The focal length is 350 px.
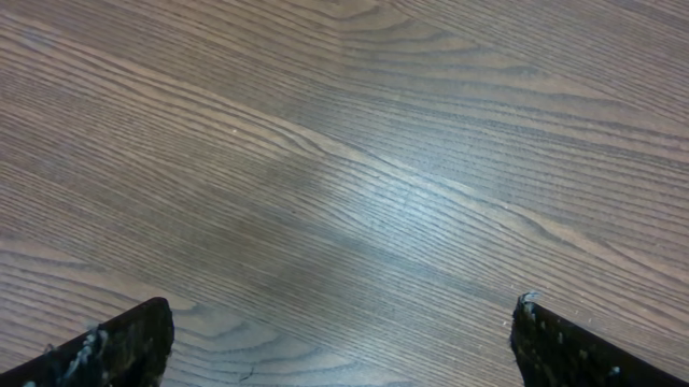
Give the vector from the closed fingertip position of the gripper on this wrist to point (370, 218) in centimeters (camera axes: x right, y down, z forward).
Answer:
(2.1, -1.4, 18.8)

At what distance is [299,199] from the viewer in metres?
0.282

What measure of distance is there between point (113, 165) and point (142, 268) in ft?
0.280

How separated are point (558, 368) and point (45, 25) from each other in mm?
395

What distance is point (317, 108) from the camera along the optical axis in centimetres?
28.7

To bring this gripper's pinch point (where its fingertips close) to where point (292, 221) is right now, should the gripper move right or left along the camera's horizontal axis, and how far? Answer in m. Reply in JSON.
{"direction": "left", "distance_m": 0.042}

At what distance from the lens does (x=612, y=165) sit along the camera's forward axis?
0.297 m

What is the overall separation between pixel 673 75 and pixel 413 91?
233mm

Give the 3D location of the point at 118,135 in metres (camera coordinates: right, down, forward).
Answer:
(-0.182, -0.047, 0.278)

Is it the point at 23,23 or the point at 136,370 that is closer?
the point at 136,370

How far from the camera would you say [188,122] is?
0.922 ft

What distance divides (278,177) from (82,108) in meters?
0.167

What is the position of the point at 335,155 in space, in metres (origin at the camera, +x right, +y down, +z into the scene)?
(-0.008, -0.032, 0.285)

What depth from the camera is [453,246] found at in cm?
28.6

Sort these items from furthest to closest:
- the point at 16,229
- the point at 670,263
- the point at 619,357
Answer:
the point at 670,263 > the point at 16,229 > the point at 619,357

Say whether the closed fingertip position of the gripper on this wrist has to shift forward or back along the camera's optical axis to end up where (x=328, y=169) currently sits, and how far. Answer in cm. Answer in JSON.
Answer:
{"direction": "forward", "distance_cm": 18.9}

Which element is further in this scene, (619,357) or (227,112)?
(227,112)

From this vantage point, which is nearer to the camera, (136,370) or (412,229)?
(136,370)

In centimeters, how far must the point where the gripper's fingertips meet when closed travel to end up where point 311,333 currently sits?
19.8

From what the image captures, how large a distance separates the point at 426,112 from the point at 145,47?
0.237 metres

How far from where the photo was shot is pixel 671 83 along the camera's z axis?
0.305m

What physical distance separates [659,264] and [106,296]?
455 mm

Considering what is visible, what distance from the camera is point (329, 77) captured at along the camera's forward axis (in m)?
0.289

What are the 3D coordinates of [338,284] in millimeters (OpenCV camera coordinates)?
(-6, 72, 279)

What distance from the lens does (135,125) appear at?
279 millimetres

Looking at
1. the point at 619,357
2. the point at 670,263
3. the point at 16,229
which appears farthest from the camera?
the point at 670,263

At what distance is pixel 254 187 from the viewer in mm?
281
